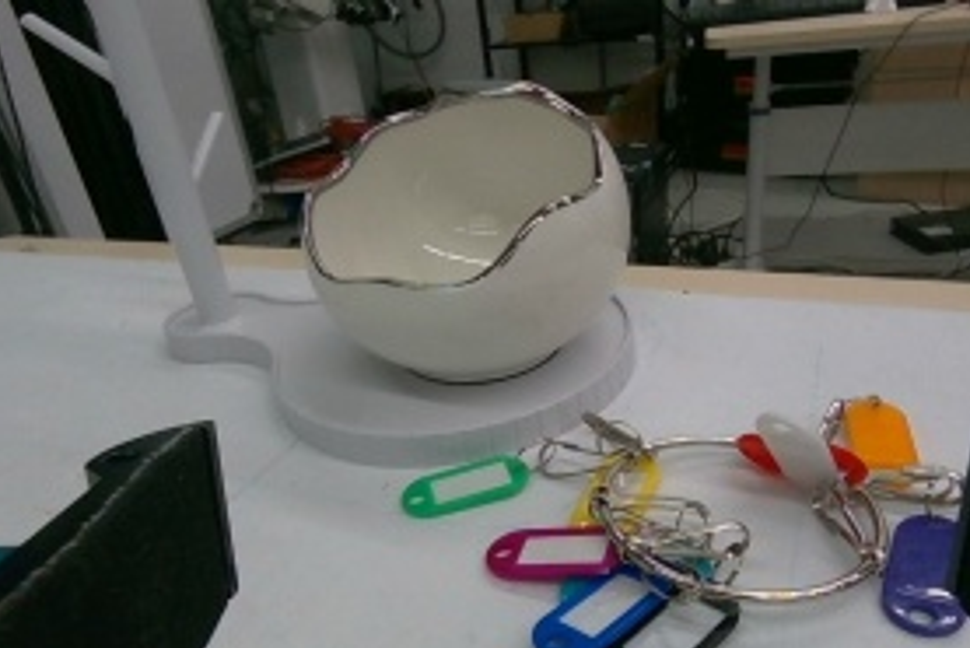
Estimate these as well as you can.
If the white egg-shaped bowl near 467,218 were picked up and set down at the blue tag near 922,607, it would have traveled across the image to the right.
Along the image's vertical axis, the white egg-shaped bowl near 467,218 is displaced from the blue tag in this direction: up.
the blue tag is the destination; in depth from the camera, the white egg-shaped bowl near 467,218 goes closer
